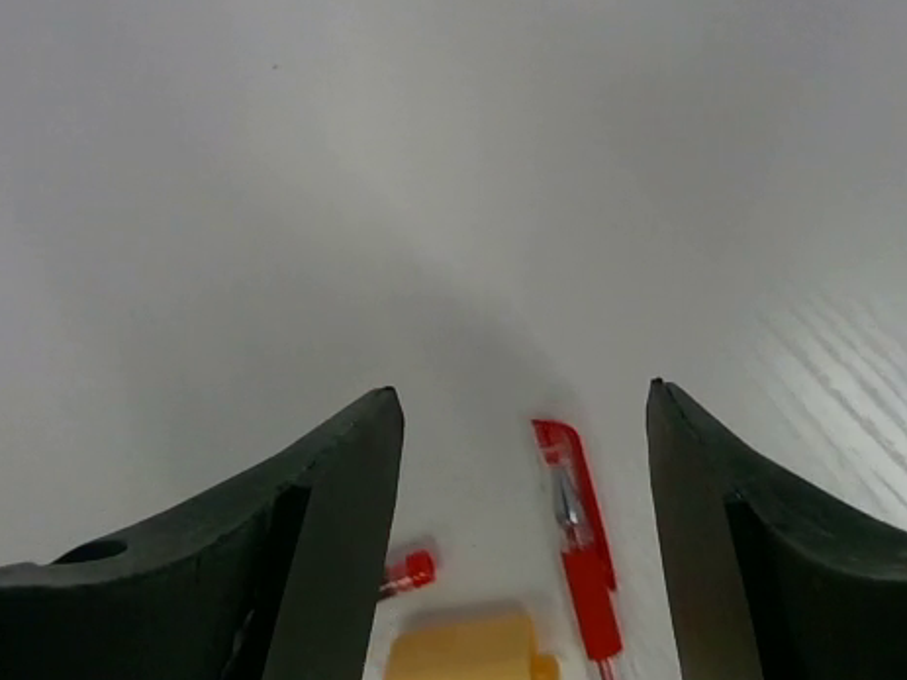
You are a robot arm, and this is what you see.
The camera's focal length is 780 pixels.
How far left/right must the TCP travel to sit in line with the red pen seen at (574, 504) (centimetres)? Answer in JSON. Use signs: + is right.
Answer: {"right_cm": 1.2}
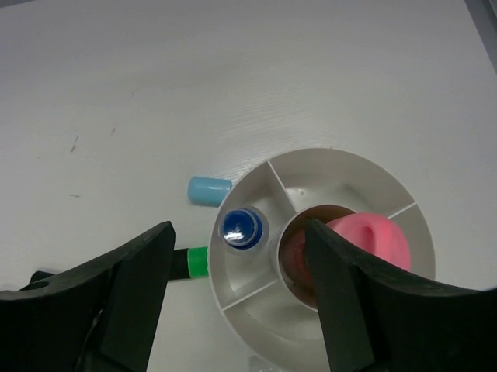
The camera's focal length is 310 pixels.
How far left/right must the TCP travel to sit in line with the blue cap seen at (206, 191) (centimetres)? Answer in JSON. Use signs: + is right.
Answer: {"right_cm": -3.5}
